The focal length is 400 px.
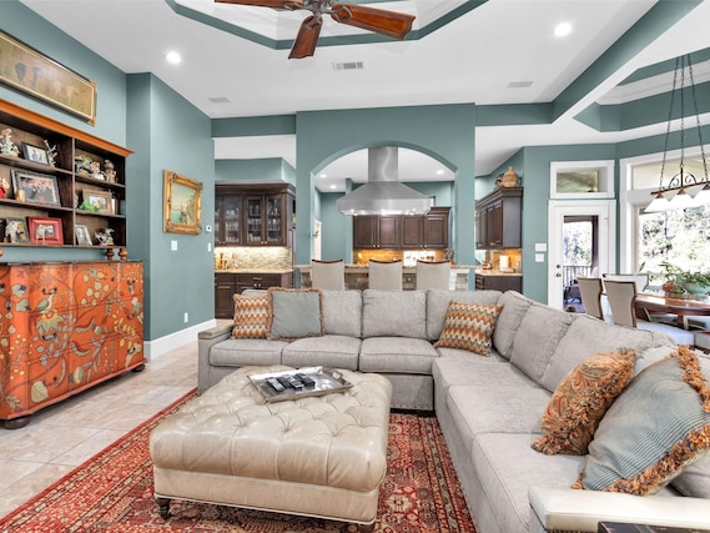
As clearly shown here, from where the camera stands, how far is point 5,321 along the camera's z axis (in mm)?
2513

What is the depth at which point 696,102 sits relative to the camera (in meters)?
5.17

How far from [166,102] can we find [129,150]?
3.47ft

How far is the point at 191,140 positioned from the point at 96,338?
303cm

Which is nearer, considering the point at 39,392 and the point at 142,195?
the point at 39,392

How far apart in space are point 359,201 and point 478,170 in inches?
161

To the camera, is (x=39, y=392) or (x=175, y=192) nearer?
(x=39, y=392)

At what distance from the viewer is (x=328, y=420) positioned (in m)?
1.78

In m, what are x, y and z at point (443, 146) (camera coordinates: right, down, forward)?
(1.18, -1.60, 5.37)

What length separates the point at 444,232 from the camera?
9.40 metres

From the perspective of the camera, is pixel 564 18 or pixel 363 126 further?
pixel 363 126

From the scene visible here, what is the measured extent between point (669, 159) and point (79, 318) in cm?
772

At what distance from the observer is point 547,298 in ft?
22.4

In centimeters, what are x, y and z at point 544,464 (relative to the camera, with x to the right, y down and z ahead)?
(65, 68, 139)

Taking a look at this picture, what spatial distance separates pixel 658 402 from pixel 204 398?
6.11 feet

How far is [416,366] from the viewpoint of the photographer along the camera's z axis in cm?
289

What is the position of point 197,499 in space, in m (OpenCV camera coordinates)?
(-0.67, 0.99, 1.68)

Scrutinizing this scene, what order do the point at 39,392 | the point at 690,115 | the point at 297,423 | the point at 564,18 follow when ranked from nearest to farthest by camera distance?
the point at 297,423
the point at 39,392
the point at 564,18
the point at 690,115

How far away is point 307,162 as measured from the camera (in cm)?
550

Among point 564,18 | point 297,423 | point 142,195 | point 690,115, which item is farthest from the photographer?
point 690,115

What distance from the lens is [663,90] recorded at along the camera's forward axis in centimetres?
541

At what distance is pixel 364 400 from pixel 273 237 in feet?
20.2

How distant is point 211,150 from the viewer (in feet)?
19.2
